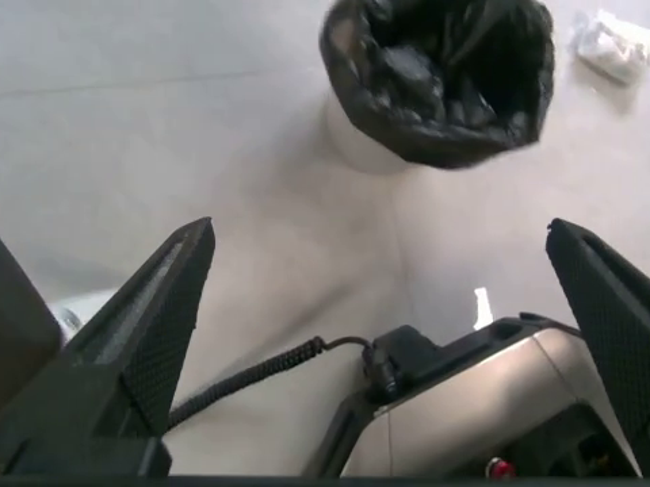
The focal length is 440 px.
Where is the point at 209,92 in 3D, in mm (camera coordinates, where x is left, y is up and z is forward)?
(166, 217, 642)

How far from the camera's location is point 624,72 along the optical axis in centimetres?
75.3

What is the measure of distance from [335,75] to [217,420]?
48.3cm

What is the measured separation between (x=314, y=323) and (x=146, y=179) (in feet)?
1.030

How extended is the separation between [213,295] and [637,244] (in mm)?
746

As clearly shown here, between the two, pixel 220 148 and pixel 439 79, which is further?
pixel 220 148

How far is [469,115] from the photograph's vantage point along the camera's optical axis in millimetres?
453

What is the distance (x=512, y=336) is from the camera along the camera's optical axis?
0.496m

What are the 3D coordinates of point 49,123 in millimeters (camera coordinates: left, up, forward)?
(362, 158, 596)

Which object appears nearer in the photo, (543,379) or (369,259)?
(543,379)

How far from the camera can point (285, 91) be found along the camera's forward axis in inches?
26.33

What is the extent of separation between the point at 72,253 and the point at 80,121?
0.178 m

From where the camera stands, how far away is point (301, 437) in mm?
654

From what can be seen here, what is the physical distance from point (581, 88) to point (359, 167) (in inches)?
17.98

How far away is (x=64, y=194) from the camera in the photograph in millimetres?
590

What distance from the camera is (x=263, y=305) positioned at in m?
0.638

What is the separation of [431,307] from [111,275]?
47.5cm

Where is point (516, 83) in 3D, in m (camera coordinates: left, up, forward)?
(-0.215, 0.181, 0.483)

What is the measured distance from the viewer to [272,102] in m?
0.664

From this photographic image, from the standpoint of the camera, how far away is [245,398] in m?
0.638
